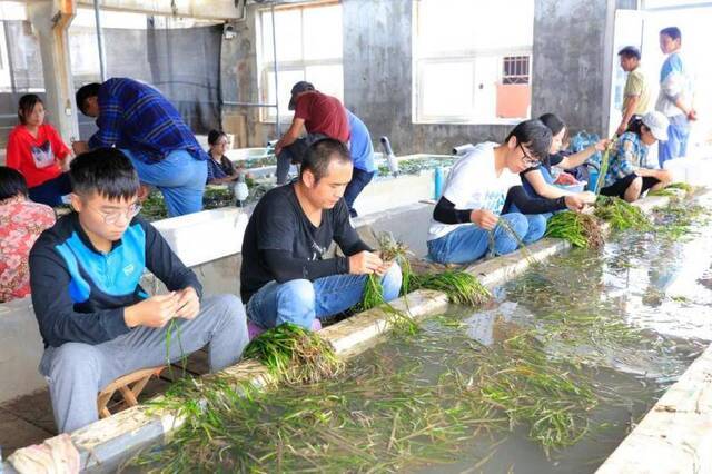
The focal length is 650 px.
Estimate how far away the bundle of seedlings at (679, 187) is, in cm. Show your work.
Endpoints: (665, 187), (693, 190)
Actual span ≈ 29.6 cm
Apparent span = √((693 - 665)² + (190 - 187)²) = 28 px
Depth = focal length · actual span / apparent span = 650 · 29.6 / 28 = 687.1 cm
